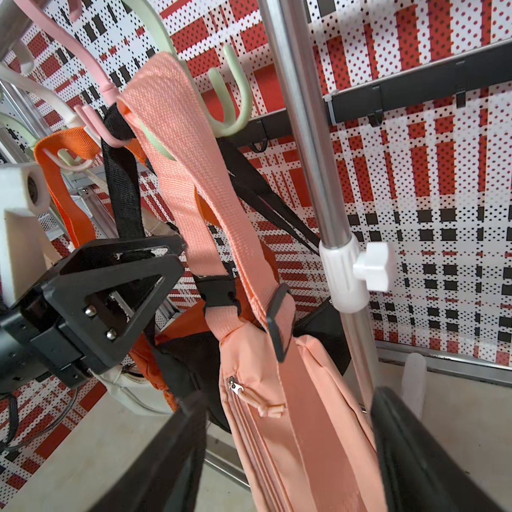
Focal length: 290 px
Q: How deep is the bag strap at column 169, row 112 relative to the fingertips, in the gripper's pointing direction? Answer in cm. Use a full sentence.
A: The gripper's remaining advance to be level with the bag strap at column 169, row 112 is 13 cm.
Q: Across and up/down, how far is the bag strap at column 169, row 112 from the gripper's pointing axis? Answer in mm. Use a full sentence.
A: To line the gripper up with the bag strap at column 169, row 112 in its own frame, it should move 72 mm to the left and 81 mm up.
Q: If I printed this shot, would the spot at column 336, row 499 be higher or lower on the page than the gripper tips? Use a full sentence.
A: In the shot, the spot at column 336, row 499 appears lower than the gripper tips.
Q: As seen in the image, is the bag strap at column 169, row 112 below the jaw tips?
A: No.
